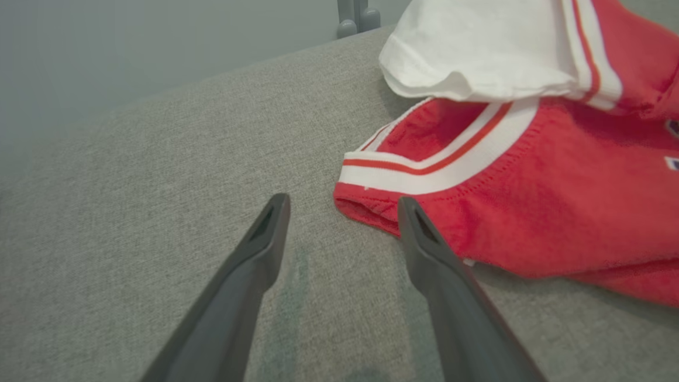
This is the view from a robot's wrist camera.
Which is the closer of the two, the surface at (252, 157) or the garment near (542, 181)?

That would be the garment near (542, 181).

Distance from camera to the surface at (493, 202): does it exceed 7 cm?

yes

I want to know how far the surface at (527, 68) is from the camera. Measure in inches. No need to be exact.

That's 4 in.

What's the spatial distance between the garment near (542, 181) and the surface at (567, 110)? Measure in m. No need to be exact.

Around 0.03 m.

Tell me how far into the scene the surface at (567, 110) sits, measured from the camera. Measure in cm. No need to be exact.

Maybe 11 cm.

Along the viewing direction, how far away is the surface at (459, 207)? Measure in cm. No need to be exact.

It's about 11 cm away.

